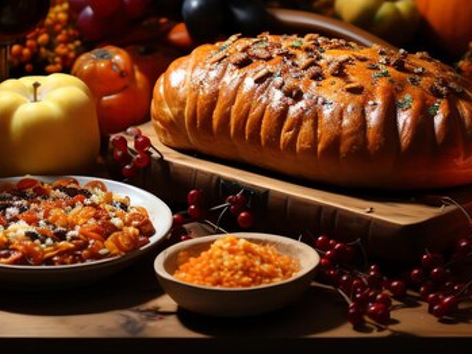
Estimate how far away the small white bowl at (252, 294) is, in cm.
179.9
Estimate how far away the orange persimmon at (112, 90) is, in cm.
249.8
